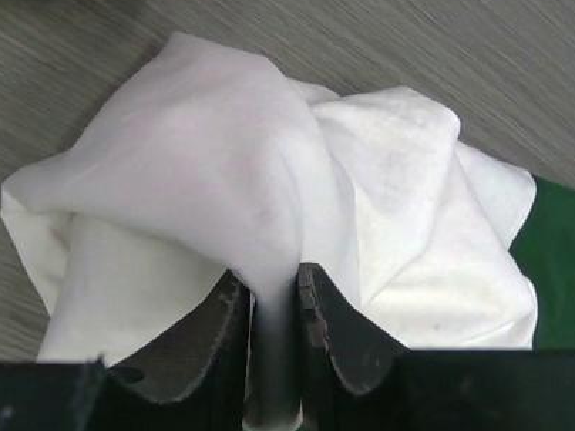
> Is the white cloth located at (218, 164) positioned less than 0.62 inches from the arm's fingertips? Write 1 for yes and 0 for no.
0
